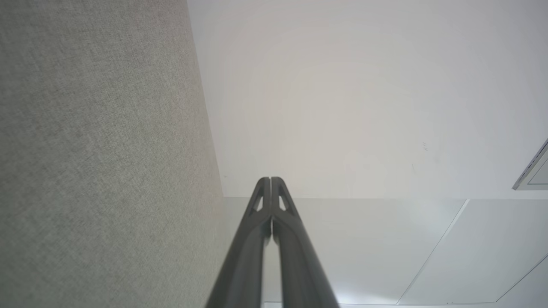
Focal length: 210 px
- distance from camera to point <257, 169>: 747 mm
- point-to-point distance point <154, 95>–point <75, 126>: 92 mm
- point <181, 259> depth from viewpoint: 270 mm
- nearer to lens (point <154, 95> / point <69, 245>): point <69, 245>
